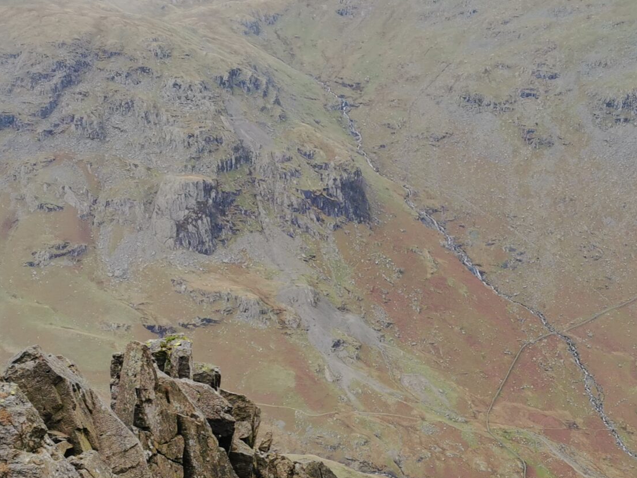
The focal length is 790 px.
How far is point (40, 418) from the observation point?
19.1 meters

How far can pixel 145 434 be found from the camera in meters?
25.1

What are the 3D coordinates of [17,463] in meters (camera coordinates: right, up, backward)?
(-6.51, -4.90, -17.07)

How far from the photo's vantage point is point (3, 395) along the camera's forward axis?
1817 centimetres

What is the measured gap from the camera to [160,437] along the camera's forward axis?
25372 mm

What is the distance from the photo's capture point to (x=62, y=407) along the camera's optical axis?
21.0m

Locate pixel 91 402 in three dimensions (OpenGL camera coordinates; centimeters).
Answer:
(-645, -474, -2259)

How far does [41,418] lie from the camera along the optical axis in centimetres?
2000

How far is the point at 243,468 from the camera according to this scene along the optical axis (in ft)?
98.3

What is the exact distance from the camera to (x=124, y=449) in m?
22.3

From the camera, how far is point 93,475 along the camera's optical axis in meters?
19.4

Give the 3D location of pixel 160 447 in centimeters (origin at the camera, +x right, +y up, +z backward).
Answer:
(-508, -675, -2514)
